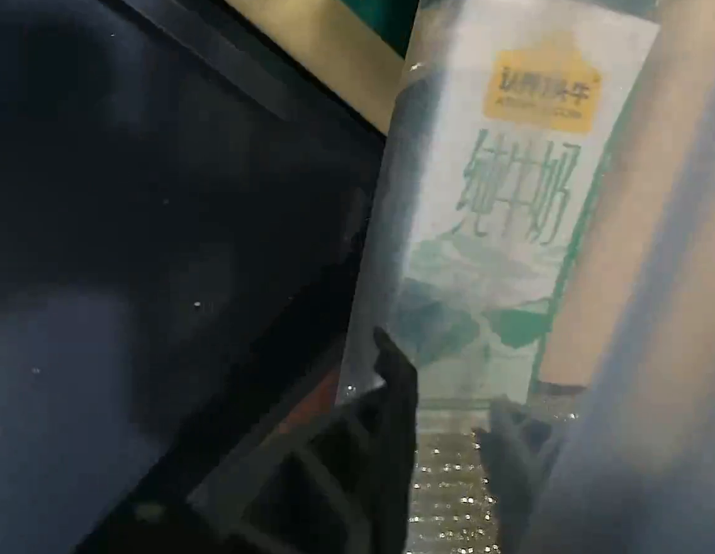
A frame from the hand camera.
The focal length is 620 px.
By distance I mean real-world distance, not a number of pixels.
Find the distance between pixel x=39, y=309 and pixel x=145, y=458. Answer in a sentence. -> That's roughly 12.9 cm.
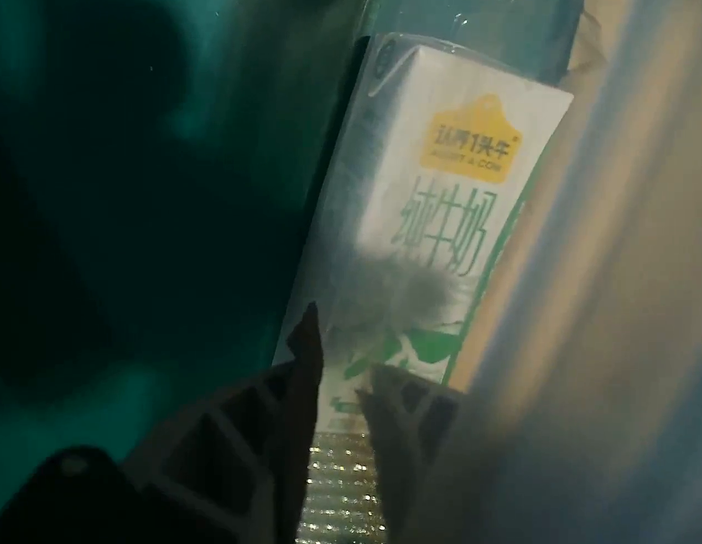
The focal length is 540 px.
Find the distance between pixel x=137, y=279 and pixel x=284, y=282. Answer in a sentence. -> That's roughly 5.2 cm.
